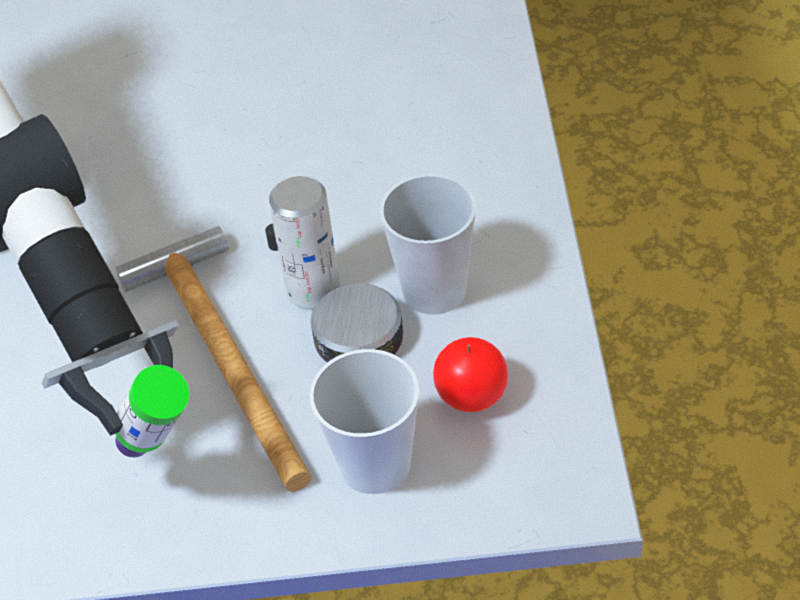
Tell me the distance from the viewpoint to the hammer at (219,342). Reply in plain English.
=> Judging by eye, the hammer at (219,342) is 144 centimeters from the camera.
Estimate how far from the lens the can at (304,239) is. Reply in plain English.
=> The distance from the camera to the can at (304,239) is 142 centimeters.
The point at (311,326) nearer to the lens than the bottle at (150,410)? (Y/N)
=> N
